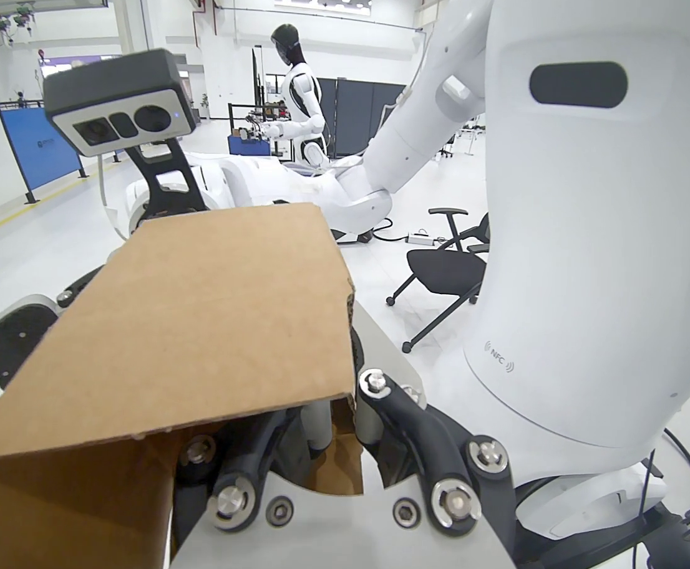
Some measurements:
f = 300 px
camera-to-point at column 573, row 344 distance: 23 cm
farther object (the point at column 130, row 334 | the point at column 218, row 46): the point at column 218, row 46
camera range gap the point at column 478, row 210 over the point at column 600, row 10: 371 cm
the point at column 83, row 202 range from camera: 333 cm
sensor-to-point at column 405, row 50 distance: 636 cm
